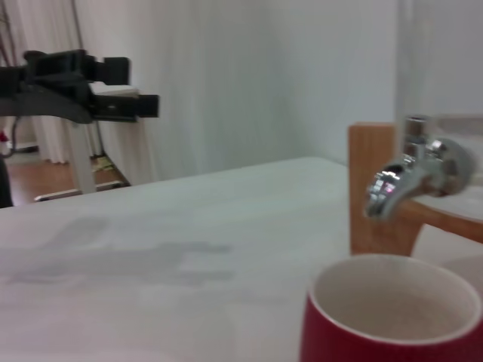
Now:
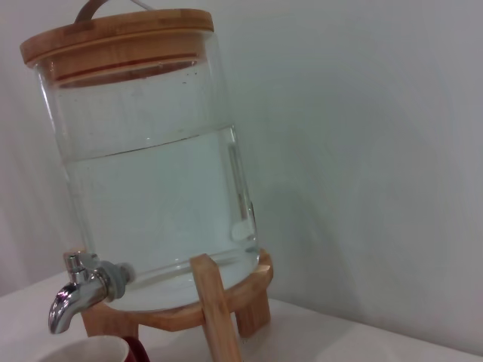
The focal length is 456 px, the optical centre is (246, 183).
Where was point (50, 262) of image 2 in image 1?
[241, 151]
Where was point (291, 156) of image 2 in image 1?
out of view
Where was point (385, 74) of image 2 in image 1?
out of view
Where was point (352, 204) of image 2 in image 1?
out of view
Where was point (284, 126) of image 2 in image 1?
out of view
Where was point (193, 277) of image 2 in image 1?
out of view
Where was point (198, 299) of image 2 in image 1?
out of view
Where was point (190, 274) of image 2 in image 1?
out of view
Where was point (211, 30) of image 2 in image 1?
out of view
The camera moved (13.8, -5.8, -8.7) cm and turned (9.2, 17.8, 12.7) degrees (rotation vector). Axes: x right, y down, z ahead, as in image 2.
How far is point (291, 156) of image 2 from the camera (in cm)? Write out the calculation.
Match in image 1: out of view, so can't triangulate
Depth by eye ~ 49.3 cm
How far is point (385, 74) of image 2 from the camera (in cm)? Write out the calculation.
Match in image 1: out of view, so can't triangulate
Depth by eye ~ 39.2 cm
